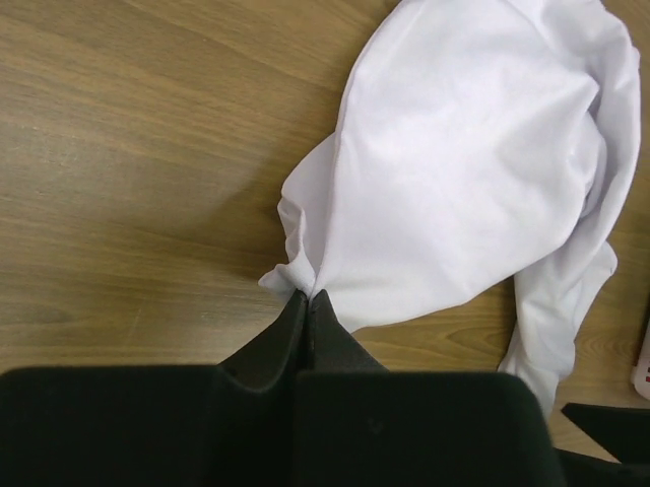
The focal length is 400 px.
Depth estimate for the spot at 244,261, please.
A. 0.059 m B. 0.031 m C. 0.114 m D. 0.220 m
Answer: D.
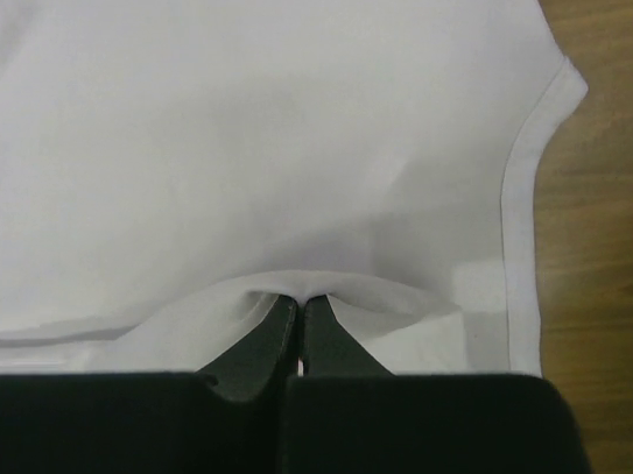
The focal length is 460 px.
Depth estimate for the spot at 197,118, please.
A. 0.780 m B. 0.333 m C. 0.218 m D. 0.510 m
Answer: C.
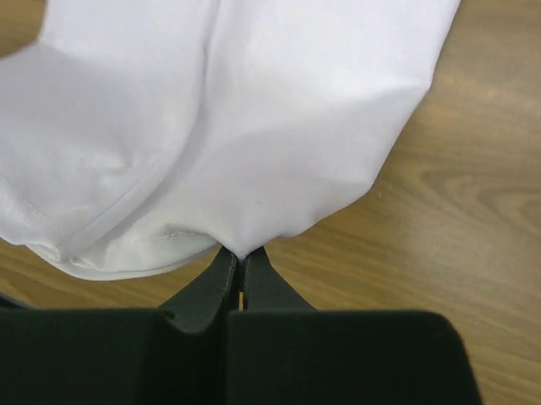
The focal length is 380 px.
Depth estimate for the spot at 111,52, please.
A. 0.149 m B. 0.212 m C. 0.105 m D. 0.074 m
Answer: B.
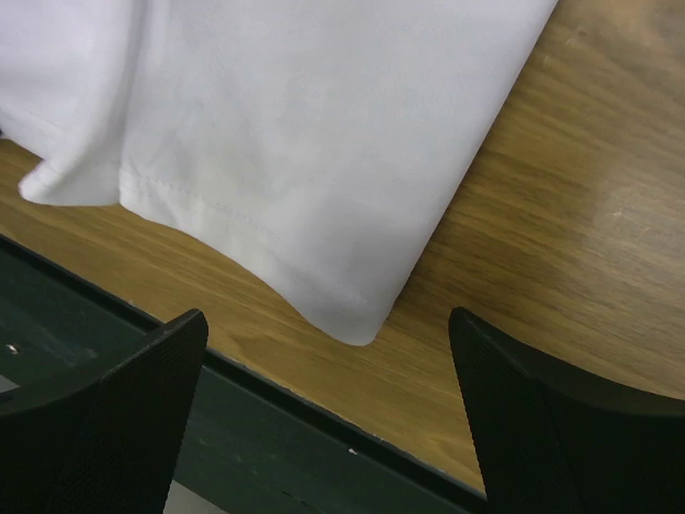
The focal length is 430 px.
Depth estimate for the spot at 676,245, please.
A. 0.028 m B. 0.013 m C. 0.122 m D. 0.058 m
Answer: C.
